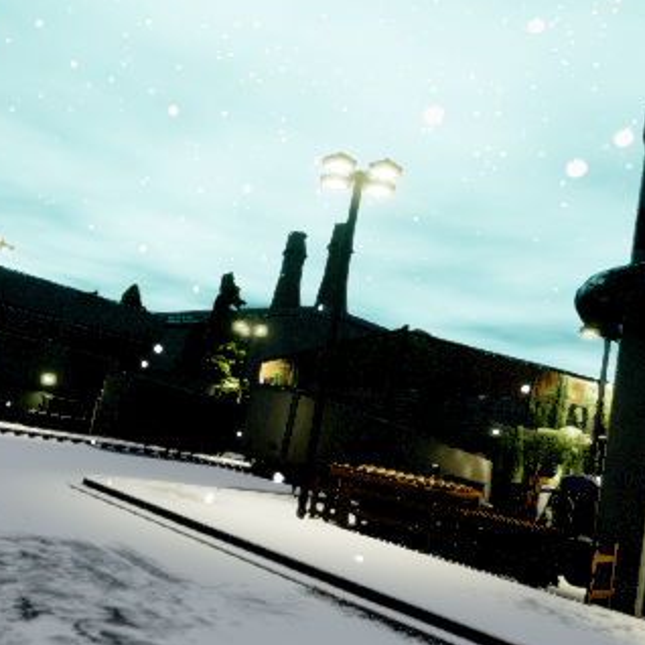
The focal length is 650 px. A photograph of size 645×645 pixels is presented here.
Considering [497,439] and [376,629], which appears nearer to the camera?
[376,629]

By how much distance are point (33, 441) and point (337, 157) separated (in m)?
20.3

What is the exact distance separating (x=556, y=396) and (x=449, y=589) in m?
24.1

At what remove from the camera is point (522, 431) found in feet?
112

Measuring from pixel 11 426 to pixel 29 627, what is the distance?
29.4 m

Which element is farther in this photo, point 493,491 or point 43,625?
point 493,491

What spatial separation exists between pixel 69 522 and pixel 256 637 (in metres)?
5.97

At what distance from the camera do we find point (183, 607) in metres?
7.72

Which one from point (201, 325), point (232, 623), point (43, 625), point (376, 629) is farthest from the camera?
point (201, 325)

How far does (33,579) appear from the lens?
7.49m

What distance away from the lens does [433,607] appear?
947cm

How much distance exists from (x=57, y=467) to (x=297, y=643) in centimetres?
1540

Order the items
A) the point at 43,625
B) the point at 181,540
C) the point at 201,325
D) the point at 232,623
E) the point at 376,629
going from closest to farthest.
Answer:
1. the point at 43,625
2. the point at 232,623
3. the point at 376,629
4. the point at 181,540
5. the point at 201,325

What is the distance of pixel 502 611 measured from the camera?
34.3 feet

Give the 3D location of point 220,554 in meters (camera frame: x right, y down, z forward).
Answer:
(-1.94, 4.33, 11.53)

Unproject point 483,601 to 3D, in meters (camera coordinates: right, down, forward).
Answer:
(2.61, 4.72, 10.99)

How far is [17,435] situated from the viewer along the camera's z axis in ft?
99.5

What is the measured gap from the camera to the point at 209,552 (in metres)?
11.5

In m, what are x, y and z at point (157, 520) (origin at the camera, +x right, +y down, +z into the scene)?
(-3.64, 4.35, 13.44)

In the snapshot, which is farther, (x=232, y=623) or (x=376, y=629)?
(x=376, y=629)

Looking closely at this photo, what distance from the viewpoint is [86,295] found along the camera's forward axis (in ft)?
154

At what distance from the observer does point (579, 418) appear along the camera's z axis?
32795 millimetres

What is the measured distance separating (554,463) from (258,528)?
22.6m
